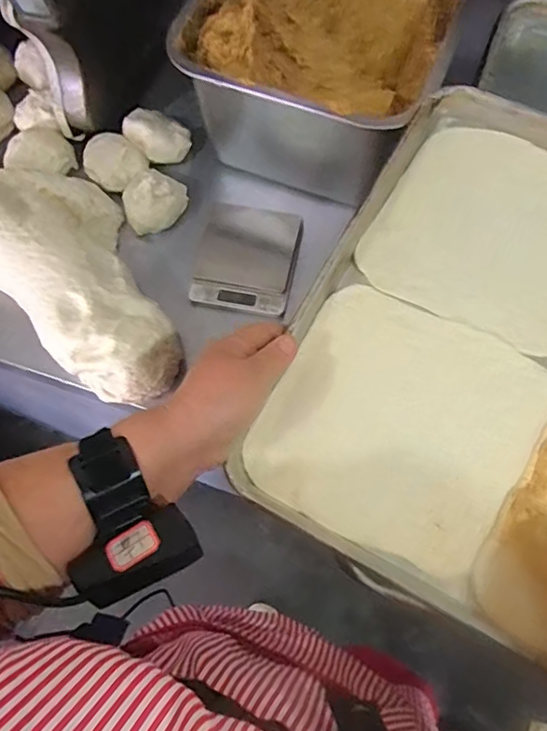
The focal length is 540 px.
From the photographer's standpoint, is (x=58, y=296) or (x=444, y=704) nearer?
(x=58, y=296)

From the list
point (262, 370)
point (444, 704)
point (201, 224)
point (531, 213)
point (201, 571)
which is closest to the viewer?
point (262, 370)

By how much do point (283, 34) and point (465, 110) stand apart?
213 millimetres

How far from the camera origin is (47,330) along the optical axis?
524mm

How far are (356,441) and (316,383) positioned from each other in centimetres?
5.4

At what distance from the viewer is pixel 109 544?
308 mm

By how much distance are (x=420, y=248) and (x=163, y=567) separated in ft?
1.04

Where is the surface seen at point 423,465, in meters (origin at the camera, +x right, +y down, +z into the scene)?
(0.109, 0.073, 0.388)

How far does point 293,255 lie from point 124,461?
1.136 feet

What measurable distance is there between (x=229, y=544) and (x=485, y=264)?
3.568 ft

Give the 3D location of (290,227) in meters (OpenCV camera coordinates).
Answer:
(0.019, -0.155, 0.603)

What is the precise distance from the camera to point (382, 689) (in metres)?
0.40

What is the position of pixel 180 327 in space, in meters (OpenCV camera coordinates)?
(-0.103, -0.041, 0.591)

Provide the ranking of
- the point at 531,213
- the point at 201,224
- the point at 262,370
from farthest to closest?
the point at 201,224
the point at 531,213
the point at 262,370

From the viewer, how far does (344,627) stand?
3.893 feet

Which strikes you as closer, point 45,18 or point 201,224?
point 45,18

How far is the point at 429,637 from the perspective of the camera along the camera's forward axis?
1.17 meters

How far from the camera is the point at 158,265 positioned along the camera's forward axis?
626mm

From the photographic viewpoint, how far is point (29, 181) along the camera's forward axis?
607 millimetres

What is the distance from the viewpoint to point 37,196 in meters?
0.59

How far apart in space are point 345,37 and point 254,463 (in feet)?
1.70

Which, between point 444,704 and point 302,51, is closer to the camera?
point 302,51

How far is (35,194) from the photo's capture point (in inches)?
23.32
